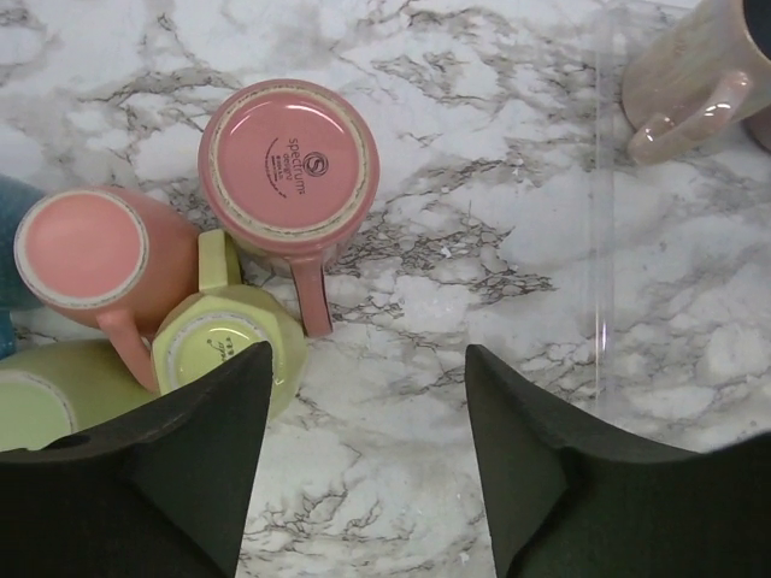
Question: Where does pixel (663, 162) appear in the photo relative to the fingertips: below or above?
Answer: Above.

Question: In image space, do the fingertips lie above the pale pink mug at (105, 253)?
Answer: No.

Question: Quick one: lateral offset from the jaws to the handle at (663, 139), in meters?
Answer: Right 0.196 meters.

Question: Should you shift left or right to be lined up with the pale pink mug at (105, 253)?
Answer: Left.

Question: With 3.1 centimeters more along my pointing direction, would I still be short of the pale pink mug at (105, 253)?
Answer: Yes.

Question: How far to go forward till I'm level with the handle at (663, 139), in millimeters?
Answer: Approximately 208 millimeters.

